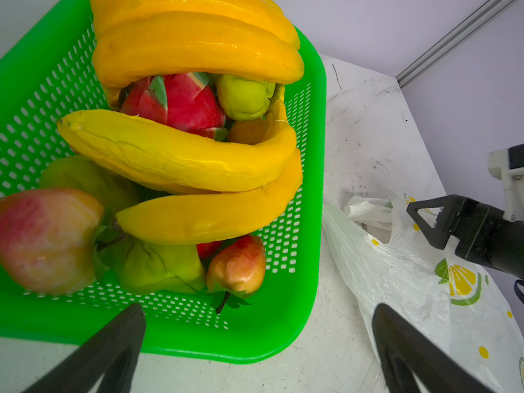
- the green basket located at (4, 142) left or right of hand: Left
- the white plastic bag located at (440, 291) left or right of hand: Right
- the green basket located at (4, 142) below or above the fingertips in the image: Above
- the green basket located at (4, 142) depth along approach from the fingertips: 0.087 m
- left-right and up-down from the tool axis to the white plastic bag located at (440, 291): Right: 0.262 m / down: 0.183 m
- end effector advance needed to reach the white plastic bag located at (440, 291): 0.165 m
